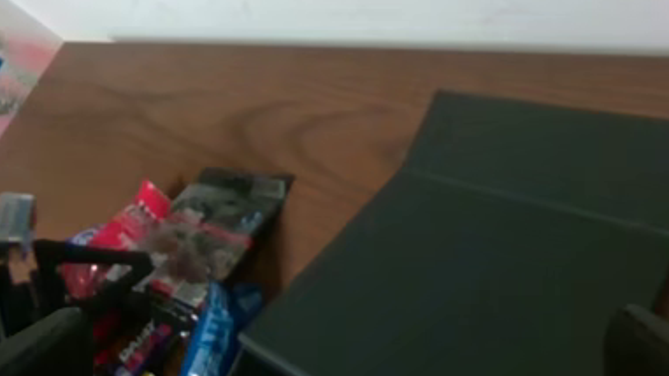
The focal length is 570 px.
Moving straight along its axis, the tool tip reaches the level of the blue packet at (x=230, y=310) after 0.268 meters.
Measured sideways from the fingers, the position of the blue packet at (x=230, y=310) is 0.085 meters to the left.
